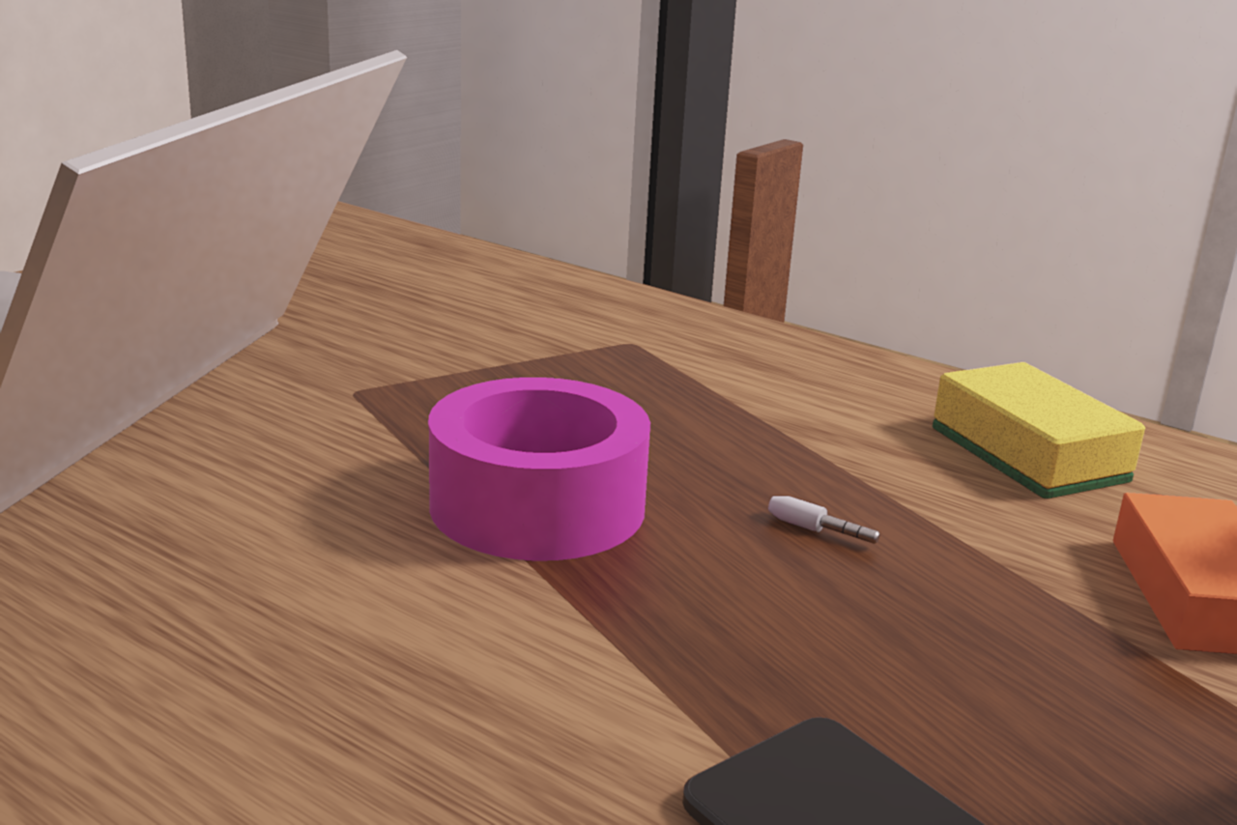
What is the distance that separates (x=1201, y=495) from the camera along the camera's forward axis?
708 millimetres

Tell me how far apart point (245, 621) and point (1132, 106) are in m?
2.826

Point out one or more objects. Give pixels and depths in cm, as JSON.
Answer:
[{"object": "plug", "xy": [817, 519], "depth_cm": 64.0}]

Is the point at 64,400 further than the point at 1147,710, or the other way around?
the point at 64,400

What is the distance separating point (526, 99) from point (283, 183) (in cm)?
331.8

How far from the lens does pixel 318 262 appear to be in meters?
1.005

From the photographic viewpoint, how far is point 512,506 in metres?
0.597

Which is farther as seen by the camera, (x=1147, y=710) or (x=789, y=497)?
(x=789, y=497)

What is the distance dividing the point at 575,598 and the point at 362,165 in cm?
304.7

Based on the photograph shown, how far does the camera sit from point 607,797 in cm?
46.0

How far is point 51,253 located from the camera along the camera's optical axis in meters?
0.513

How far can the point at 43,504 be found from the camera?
63.3 cm

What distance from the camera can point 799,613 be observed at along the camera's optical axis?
1.892 feet

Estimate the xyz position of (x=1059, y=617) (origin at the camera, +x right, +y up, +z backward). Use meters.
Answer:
(0.199, -0.092, -0.585)

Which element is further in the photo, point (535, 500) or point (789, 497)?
point (789, 497)

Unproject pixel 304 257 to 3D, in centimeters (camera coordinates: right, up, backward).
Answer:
(-20.2, 10.0, -83.9)

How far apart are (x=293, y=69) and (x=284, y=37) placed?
8.1 centimetres

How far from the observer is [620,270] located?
391.4cm
